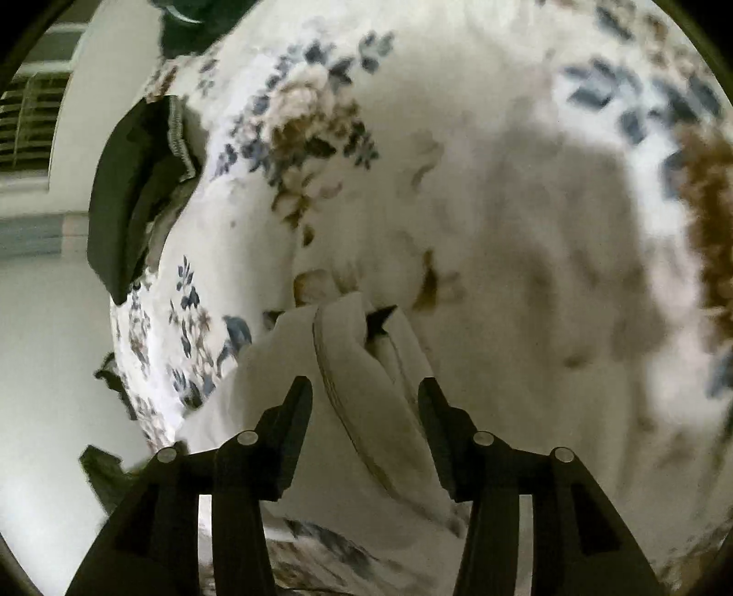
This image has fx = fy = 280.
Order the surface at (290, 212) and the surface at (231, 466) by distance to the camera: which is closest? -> the surface at (231, 466)
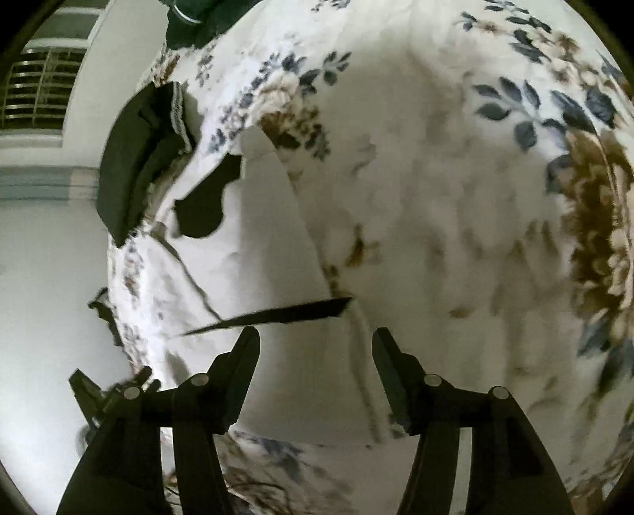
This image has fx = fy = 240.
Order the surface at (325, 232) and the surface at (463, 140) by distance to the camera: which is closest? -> the surface at (463, 140)
